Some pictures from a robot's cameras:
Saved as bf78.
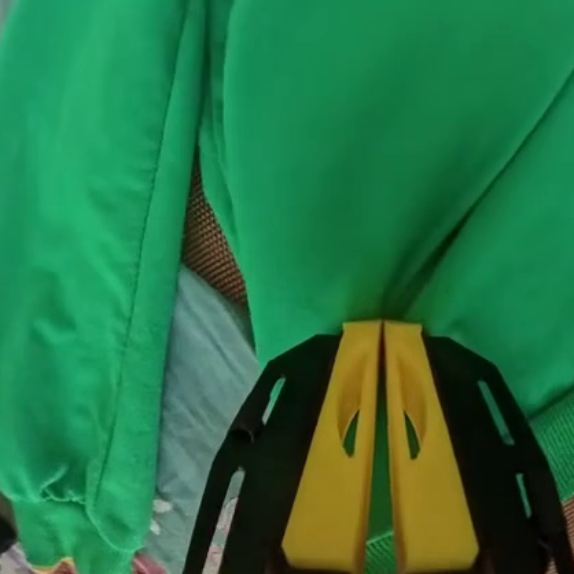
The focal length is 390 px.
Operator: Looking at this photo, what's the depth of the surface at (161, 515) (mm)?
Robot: 210
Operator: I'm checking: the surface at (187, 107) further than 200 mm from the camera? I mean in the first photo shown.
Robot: No.
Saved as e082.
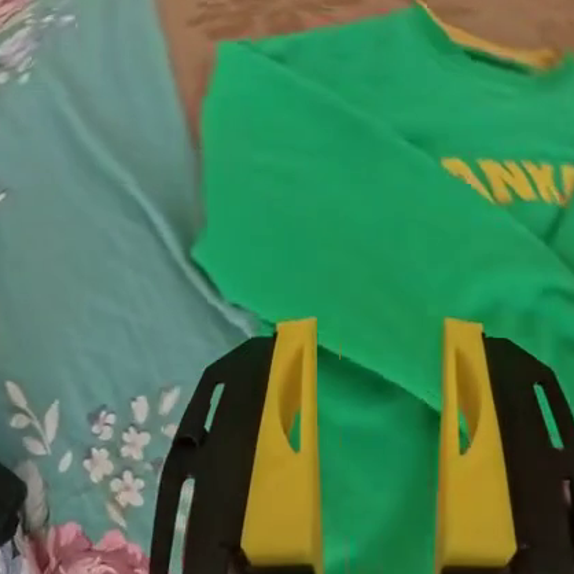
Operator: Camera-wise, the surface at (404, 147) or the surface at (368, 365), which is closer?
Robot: surface at (368, 365)
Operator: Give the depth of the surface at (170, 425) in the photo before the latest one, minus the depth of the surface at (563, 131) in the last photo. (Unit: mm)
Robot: -138
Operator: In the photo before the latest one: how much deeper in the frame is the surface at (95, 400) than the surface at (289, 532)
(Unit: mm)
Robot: 143
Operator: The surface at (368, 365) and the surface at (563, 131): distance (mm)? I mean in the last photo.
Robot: 349
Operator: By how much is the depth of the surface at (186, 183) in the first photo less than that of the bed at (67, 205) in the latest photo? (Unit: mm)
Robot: 122
